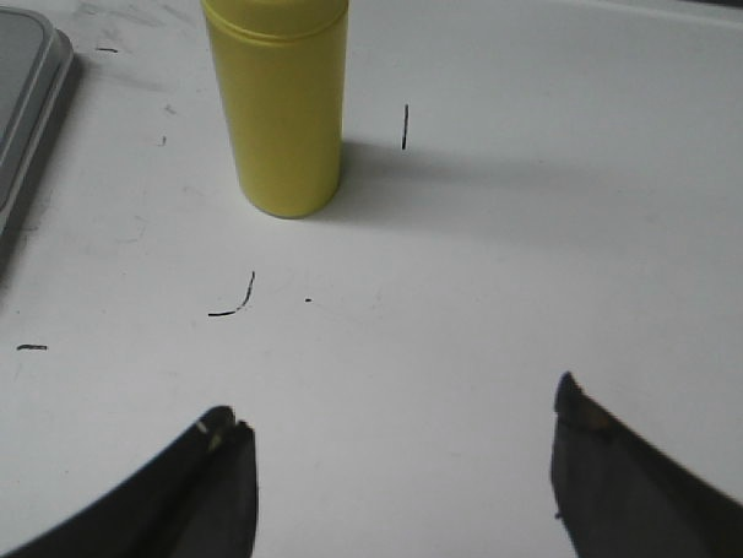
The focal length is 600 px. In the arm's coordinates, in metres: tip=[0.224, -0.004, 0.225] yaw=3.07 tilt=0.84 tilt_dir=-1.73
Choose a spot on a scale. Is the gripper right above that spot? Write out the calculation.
Scale: pixel (37, 54)
Going straight down, the gripper lands at: (365, 537)
Error right in the image ≈ -0.198 m
Error up in the image ≈ 0.262 m
Image right, in the arm's axes = (cos(yaw), sin(yaw)) = (cos(3.07), sin(3.07)) = (-0.997, 0.072)
Image up, in the arm's axes = (-sin(yaw), cos(yaw)) = (-0.072, -0.997)
Move = error right × image right + error up × image up = -0.198 × (-0.997, 0.072) + 0.262 × (-0.072, -0.997) = (0.179, -0.275) m
Goal = tip + move = (0.224, -0.004) + (0.179, -0.275) = (0.403, -0.279) m
Length of the move = √(0.179² + (-0.275)²) = 0.328 m
Lined up (within 0.02 m)? 0.328 ≥ 0.02, so no
